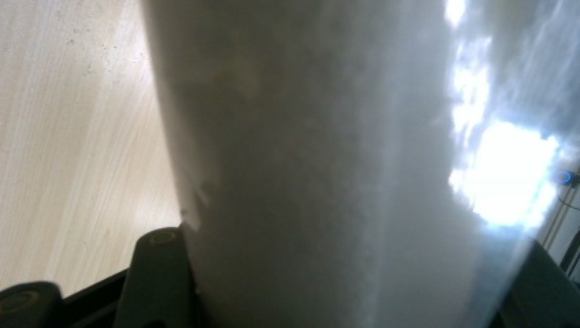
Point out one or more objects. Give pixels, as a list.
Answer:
- bag (328, 164)

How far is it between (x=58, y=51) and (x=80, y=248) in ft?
0.32

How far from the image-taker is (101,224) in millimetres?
161

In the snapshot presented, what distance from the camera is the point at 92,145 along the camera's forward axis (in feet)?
0.46

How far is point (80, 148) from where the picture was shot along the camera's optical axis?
0.14 m

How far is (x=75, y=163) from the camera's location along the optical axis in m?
0.14

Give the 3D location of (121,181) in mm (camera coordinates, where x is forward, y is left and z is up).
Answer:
(161, 92, -9)

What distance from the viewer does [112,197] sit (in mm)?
161

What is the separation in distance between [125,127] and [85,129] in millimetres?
19

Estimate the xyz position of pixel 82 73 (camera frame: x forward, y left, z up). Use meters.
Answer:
(0.125, 0.087, 0.038)

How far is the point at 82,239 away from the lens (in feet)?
0.50

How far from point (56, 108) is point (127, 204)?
6.8cm

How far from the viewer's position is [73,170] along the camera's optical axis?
0.14 m

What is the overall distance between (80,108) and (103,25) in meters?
0.04

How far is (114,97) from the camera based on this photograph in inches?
5.55
